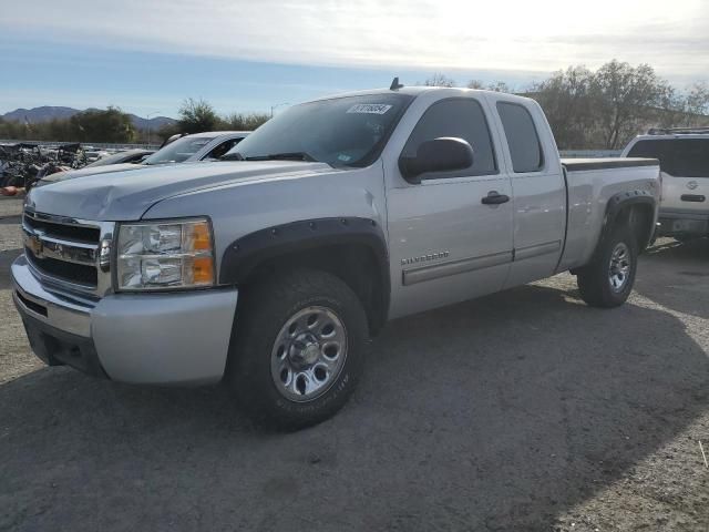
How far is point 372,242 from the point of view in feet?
12.0

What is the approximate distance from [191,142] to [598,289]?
620 centimetres

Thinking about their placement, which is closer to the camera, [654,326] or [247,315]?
[247,315]

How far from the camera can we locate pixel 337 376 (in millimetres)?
3615

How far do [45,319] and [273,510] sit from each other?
1.55 meters

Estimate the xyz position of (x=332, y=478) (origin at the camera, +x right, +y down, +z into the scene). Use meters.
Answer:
(-0.11, 1.03, 3.05)

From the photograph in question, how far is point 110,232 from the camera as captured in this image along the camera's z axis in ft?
9.69

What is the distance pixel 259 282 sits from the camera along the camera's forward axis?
10.9 ft

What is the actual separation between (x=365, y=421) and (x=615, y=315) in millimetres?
3473

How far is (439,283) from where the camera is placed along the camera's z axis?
426cm

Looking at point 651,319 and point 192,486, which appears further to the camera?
point 651,319

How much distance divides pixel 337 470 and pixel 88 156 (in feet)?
90.6

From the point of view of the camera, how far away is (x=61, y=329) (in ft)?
10.3

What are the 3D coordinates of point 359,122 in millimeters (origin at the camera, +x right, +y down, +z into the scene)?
(33, -958, 4184)

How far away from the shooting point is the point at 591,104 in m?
59.2

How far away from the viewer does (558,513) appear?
2.77 metres

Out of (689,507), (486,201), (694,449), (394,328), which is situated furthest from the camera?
(394,328)

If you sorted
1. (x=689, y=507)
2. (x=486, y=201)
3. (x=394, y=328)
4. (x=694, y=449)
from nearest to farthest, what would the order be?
(x=689, y=507) < (x=694, y=449) < (x=486, y=201) < (x=394, y=328)

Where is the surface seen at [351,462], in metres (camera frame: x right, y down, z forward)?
(-0.01, 1.00, 3.19)

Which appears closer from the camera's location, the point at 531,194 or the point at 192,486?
the point at 192,486

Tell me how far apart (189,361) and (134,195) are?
845 millimetres

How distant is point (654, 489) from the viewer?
2.97 metres

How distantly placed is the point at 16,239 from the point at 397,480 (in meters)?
9.71
